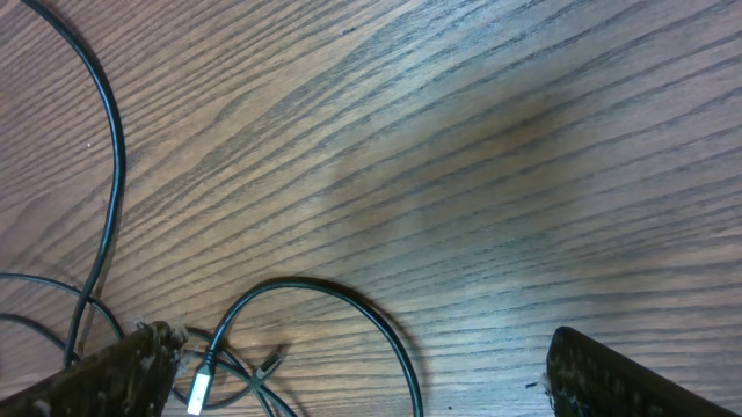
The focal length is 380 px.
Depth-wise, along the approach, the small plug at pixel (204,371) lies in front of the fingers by 0.087 metres.
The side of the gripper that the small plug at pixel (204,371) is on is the left.
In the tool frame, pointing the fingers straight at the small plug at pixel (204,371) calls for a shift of 0.096 metres to the left and 0.108 metres down.
